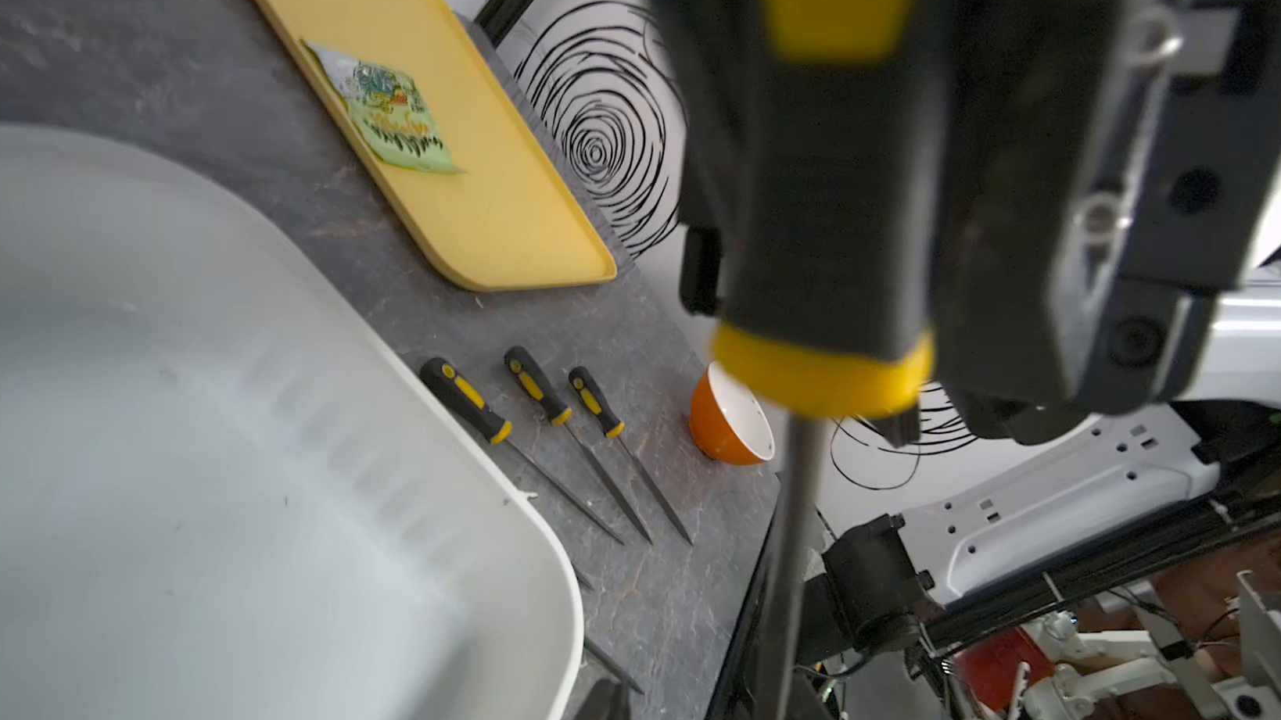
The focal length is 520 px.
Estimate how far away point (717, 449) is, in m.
0.552
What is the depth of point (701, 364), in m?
0.705
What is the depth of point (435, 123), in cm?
44.9
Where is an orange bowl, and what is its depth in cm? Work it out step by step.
Location: (715, 423)
Opposite edges: (703, 374), (748, 464)
Size in the image = √((748 - 703)² + (464 - 374)²) = 101 px
True size ≈ 9.9 cm
Distance = focal length × true size / size in the image = 520 × 9.9 / 101 = 51.0 cm
